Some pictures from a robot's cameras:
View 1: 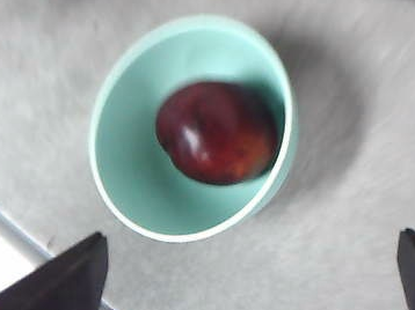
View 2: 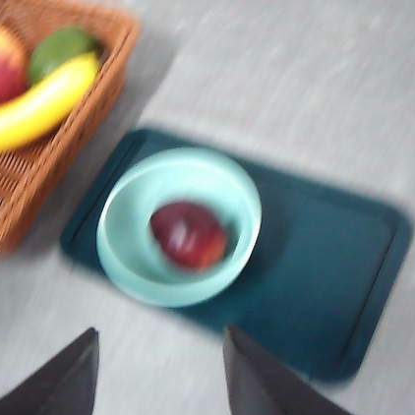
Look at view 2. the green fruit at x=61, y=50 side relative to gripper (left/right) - Left
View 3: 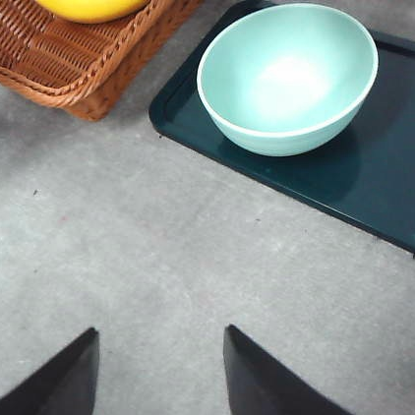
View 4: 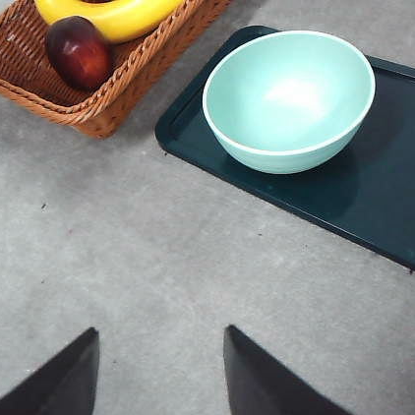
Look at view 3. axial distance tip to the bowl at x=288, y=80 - 27.4 cm
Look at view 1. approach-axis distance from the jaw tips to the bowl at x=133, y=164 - 15.9 cm
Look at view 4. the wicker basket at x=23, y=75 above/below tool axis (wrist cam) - Up 5.9 cm
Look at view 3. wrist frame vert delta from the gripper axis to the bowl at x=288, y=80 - Up 5.9 cm
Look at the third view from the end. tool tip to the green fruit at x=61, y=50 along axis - 34.8 cm
